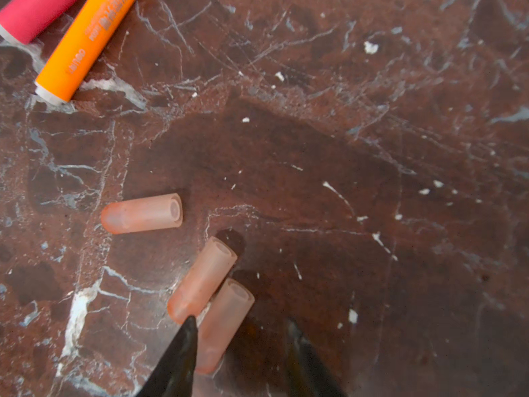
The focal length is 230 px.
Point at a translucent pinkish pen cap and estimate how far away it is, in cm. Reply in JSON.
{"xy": [224, 329], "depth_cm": 10.1}
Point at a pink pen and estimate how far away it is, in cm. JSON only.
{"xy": [34, 10], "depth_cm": 12.9}
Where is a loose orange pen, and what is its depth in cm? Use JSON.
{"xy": [86, 46], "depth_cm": 12.2}
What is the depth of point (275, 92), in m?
0.11
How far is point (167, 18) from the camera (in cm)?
12.6
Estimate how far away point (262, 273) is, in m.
0.11
